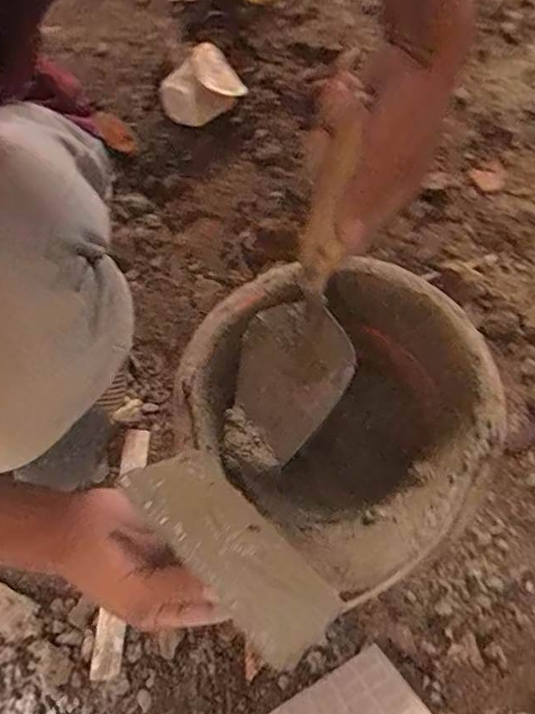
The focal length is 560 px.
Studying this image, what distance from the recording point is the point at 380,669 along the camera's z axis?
1.655 feet

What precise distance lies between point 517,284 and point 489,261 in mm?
40

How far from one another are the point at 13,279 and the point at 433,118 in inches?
10.39

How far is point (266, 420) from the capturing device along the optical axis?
1.540ft

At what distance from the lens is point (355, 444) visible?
1.871 ft

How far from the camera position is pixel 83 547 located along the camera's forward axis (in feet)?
1.082

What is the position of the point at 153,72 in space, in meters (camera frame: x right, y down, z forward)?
(-0.150, -0.374, 0.738)

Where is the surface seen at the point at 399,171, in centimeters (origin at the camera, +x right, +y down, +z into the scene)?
(8.2, -11.5, 35.4)

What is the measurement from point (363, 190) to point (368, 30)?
475 millimetres

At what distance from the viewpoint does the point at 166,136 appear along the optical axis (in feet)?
2.286

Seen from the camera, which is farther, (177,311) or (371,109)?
(177,311)

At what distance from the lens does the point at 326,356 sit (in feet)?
1.465

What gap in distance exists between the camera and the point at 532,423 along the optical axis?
0.603 metres

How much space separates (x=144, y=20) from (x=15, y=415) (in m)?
0.753

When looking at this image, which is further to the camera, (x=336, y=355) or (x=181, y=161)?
(x=181, y=161)

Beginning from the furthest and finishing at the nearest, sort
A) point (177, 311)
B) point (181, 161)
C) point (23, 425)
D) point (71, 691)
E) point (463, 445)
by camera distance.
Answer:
point (181, 161)
point (177, 311)
point (71, 691)
point (463, 445)
point (23, 425)

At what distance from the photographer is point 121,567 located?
0.324 meters

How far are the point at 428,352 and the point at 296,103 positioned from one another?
389mm

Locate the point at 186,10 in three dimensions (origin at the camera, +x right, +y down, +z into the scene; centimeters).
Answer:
(-11.0, -46.8, 76.3)

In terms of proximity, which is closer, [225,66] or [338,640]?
[338,640]

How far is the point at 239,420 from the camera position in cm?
47.0

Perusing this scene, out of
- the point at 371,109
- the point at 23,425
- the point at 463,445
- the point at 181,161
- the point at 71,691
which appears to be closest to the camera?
the point at 23,425

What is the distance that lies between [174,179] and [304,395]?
36.7 cm
